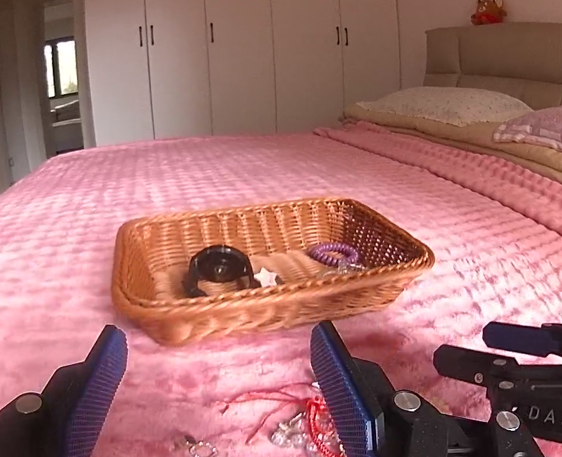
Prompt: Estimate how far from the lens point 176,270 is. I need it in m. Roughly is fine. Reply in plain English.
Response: From where the picture was taken, point 176,270 is about 0.40 meters away.

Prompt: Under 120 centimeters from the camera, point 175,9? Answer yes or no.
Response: No

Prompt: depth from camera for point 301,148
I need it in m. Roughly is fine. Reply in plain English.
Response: The camera sees point 301,148 at a depth of 1.20 meters.

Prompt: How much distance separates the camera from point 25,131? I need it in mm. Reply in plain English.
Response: The estimated depth of point 25,131 from the camera is 3094 millimeters.

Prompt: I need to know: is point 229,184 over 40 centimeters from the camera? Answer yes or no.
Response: Yes

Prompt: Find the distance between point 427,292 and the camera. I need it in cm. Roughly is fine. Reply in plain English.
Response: Point 427,292 sits 38 centimeters from the camera.

